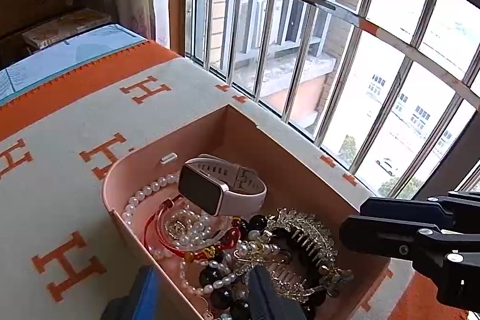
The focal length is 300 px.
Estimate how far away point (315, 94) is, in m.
0.68
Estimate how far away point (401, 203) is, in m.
0.15
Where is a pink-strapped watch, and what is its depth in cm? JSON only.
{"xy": [225, 189], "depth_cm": 19.1}
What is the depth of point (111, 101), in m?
0.32
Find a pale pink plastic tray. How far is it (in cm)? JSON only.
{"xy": [225, 134], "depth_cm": 26.2}
